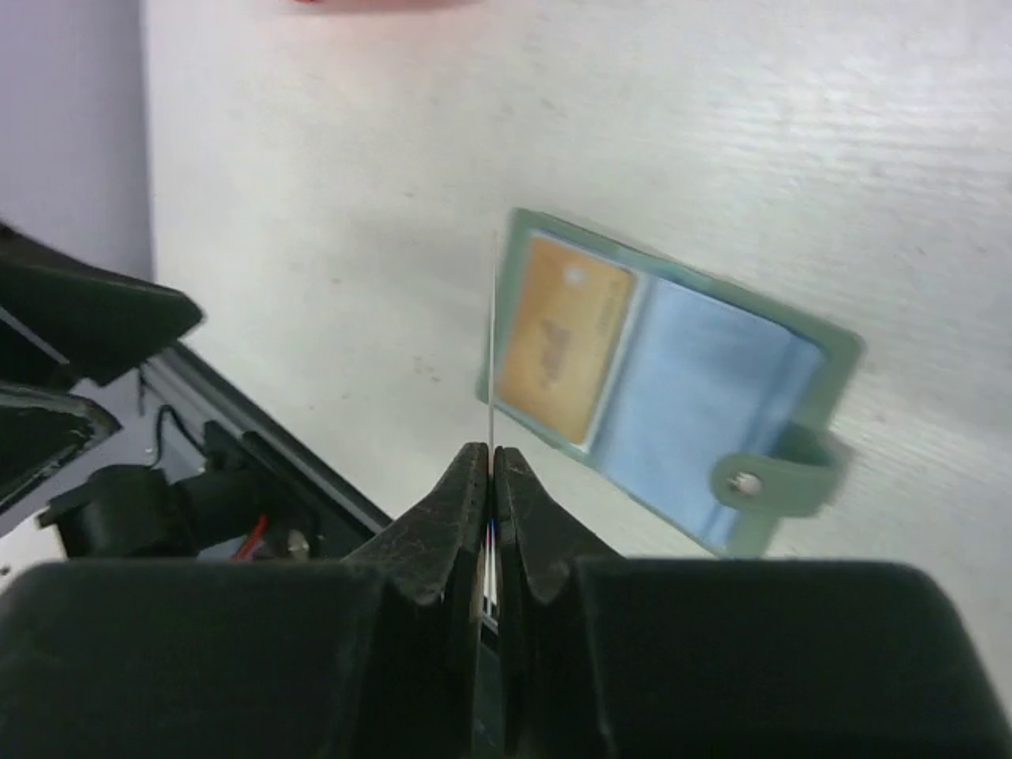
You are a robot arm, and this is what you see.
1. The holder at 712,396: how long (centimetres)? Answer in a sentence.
The object referred to as the holder at 712,396 is roughly 17.0 cm long.
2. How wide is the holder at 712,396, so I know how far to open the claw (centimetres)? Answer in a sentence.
Width-wise, the holder at 712,396 comes in at 10.0 cm.
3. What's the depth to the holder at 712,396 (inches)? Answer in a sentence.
The range from the camera to the holder at 712,396 is 9.6 in.
